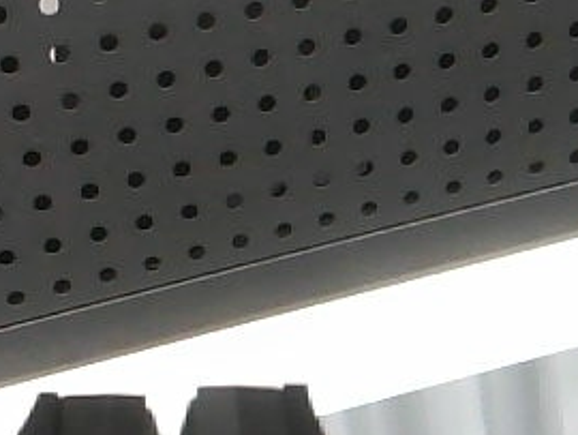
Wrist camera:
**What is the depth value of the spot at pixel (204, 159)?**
0.353 metres.

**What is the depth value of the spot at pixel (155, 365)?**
0.374 metres.

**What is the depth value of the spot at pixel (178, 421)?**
0.365 metres.

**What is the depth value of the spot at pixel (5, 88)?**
0.324 metres.

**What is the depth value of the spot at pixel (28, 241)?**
0.346 metres.

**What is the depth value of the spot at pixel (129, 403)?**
0.108 metres.

